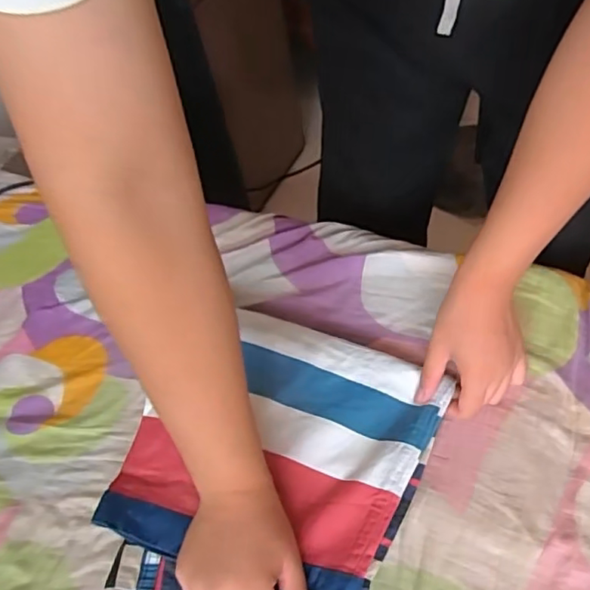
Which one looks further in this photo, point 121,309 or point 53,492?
point 53,492

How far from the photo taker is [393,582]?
434 millimetres

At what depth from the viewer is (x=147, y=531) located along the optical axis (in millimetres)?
471

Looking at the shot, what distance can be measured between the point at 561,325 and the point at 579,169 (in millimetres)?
210

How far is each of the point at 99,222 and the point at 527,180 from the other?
0.284m

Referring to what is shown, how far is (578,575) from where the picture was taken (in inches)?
15.67

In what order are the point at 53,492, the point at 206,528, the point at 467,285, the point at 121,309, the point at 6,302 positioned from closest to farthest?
the point at 121,309 → the point at 206,528 → the point at 467,285 → the point at 53,492 → the point at 6,302

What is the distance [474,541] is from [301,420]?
0.184m

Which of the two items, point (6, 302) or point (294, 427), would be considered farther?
point (6, 302)

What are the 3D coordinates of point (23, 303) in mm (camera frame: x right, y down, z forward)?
(-283, 15, 680)

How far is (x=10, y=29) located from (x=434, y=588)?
438 mm

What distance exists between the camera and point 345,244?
64.1 centimetres

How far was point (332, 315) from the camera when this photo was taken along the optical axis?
59.7 cm

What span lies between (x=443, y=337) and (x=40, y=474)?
1.303 feet

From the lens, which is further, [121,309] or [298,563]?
[298,563]

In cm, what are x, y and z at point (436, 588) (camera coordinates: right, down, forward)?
(11.3, 23.6, 42.3)

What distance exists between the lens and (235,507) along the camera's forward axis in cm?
41.9

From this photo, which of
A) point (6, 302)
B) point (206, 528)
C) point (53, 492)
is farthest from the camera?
point (6, 302)

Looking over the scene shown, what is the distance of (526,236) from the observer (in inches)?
16.61

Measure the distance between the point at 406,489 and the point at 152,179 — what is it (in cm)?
30.5

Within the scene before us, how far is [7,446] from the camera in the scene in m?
0.588

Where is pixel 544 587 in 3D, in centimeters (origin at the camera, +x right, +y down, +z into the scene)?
(19.6, 23.0, 40.3)

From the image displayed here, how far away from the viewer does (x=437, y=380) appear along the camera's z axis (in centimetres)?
50.6
